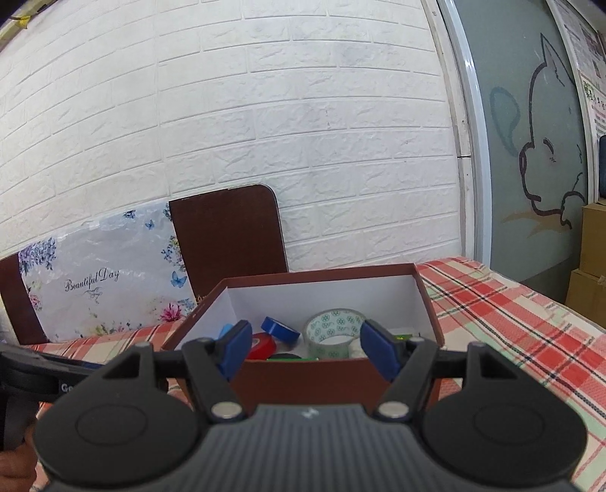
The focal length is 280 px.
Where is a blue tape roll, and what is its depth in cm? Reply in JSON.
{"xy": [278, 330], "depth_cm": 37.2}
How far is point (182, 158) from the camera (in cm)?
48.5
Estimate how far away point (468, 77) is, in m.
0.521
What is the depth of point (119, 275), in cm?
48.7
